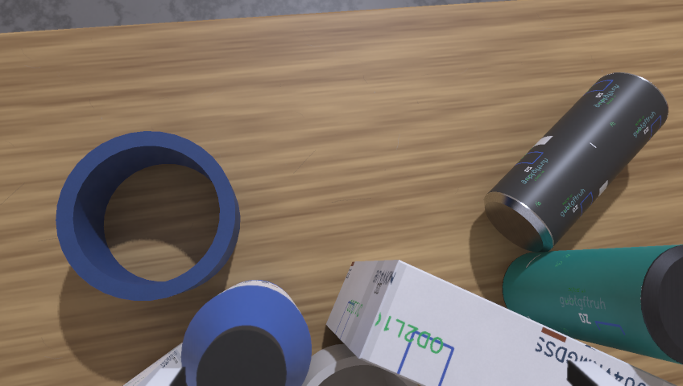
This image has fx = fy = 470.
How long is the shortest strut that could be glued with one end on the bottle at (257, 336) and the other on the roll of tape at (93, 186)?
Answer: 0.5 in
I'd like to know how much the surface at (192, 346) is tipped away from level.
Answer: 63°
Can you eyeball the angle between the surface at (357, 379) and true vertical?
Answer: 90°
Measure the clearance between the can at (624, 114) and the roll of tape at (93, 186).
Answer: 6.4 in
